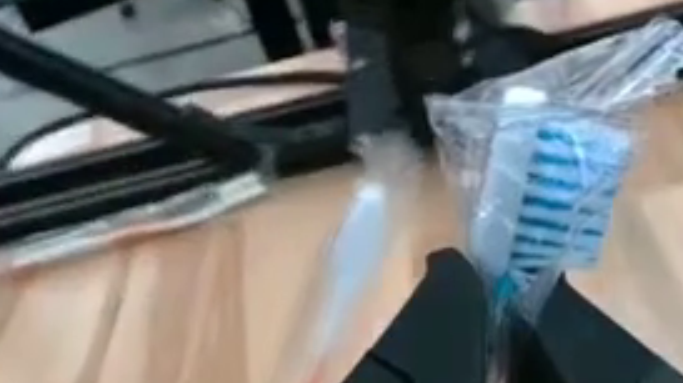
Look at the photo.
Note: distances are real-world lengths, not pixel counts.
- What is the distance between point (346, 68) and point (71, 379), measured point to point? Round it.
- Best guess: 0.31 meters.
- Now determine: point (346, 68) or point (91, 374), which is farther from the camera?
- My answer is point (346, 68).
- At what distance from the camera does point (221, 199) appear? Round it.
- Looks like 0.54 meters.
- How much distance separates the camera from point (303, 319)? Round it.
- 0.44 meters or so.
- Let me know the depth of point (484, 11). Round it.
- 0.53 meters from the camera.
